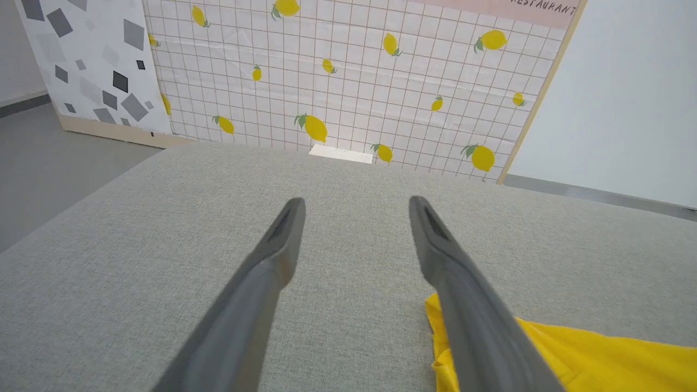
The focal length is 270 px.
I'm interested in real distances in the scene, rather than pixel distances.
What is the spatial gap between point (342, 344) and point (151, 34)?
1.080m

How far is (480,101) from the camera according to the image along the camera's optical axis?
0.815 m

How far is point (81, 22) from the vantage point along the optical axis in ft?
2.668

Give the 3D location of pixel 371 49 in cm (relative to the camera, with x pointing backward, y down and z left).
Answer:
(-77.6, -40.6, -6.6)

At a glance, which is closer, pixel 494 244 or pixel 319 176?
pixel 494 244

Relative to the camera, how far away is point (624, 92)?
87.3 centimetres

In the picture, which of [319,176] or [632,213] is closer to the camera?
[319,176]

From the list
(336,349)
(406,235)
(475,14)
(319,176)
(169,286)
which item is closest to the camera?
(336,349)

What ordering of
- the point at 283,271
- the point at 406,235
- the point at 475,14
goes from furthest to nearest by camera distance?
the point at 475,14
the point at 406,235
the point at 283,271

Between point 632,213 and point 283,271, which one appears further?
point 632,213

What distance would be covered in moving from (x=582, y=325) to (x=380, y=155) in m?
0.778

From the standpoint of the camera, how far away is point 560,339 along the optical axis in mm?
207

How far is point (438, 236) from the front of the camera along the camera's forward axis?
3.32 inches

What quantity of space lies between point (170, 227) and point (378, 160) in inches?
30.02

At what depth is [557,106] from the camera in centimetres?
93.1

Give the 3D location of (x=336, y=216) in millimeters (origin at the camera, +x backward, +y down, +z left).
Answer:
(-303, 34, 14)

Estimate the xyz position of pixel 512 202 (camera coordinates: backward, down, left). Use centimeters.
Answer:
(-38.7, 2.2, -24.0)

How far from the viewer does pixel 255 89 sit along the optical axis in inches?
34.73

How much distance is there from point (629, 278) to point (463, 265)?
1.143 ft

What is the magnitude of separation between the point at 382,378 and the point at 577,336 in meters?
0.166

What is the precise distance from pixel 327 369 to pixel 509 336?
0.529 ft

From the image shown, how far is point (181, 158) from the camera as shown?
1.297 feet

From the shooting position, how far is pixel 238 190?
33.1 cm
